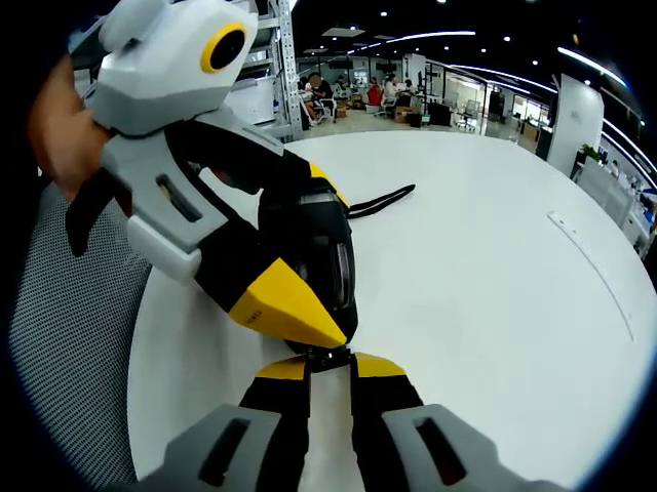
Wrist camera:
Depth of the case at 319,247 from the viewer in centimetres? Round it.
9 centimetres
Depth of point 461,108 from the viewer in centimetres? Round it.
364 centimetres
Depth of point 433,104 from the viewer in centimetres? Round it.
330 centimetres
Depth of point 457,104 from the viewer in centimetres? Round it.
363 centimetres
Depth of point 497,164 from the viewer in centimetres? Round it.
36 centimetres
